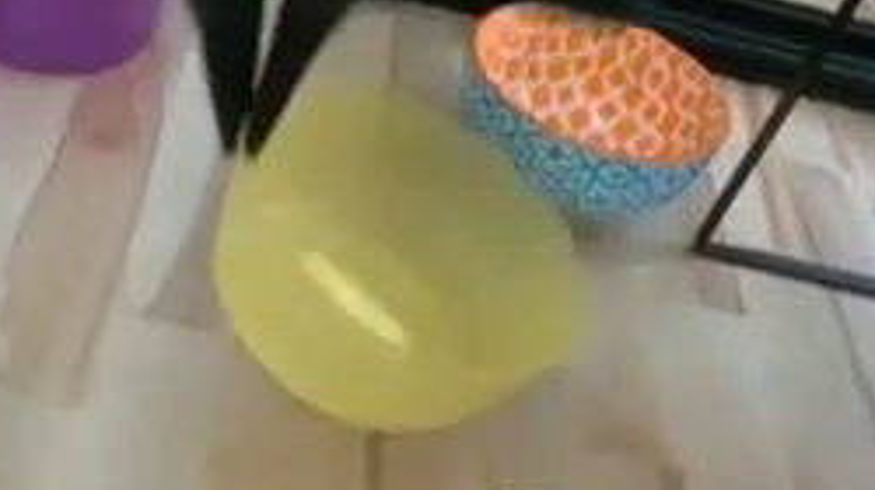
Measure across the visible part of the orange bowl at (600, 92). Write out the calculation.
Actual size ≈ 11.7 cm
Edges: (458, 80), (714, 153)
Size in the image = √((714 − 458)² + (153 − 80)²) = 266 px
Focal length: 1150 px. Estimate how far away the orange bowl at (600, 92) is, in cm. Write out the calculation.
Distance from the camera = focal length × actual size ÷ size in the image = 1150 × 11.7 ÷ 266 = 50.6 cm
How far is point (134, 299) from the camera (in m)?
0.43
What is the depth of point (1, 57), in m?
0.51
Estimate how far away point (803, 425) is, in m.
0.45
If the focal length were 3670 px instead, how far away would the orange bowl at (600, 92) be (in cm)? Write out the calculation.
Distance from the camera = focal length × actual size ÷ size in the image = 3670 × 11.7 ÷ 266 = 161.4 cm
